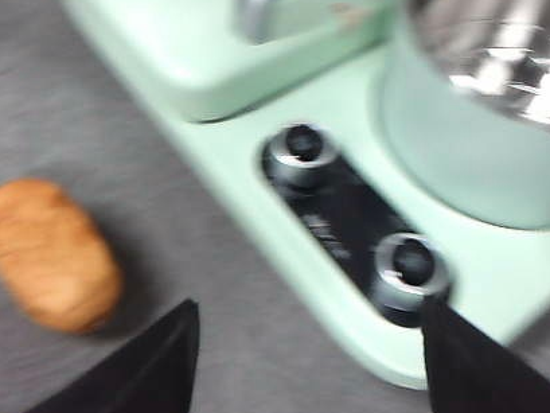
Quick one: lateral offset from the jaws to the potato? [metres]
Just about 0.133 m left.
